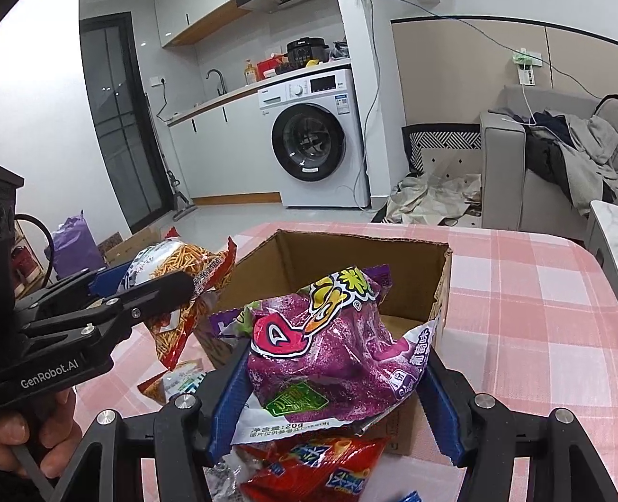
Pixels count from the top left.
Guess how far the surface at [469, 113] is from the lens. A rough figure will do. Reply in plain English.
Roughly 1.7 m.

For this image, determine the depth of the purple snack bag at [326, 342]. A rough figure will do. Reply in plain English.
It's 0.1 m away.

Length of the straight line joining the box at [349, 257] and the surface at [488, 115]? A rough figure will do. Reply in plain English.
Around 1.7 m.

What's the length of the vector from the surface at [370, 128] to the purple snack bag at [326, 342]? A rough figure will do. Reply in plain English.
Looks like 1.7 m.

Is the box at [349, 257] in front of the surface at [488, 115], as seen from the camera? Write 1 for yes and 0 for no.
1

